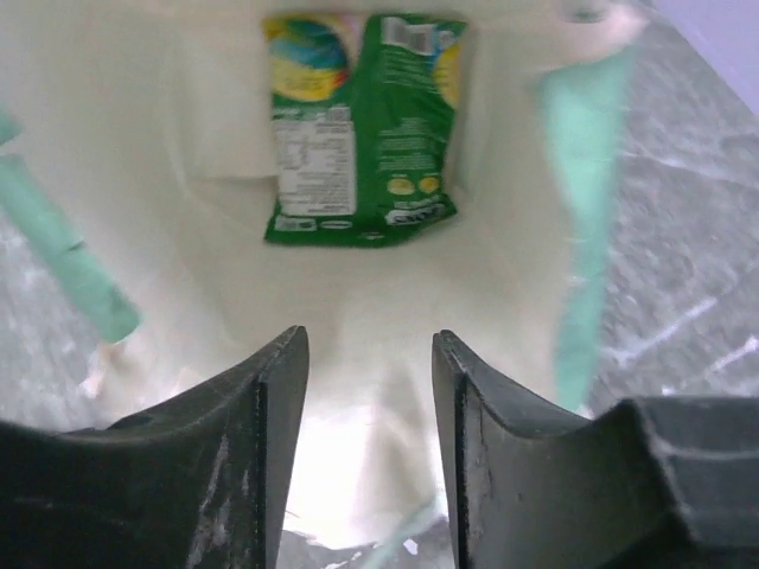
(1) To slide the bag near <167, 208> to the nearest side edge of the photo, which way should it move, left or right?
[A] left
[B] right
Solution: [A]
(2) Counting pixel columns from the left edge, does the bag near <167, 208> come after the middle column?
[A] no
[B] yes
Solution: [A]
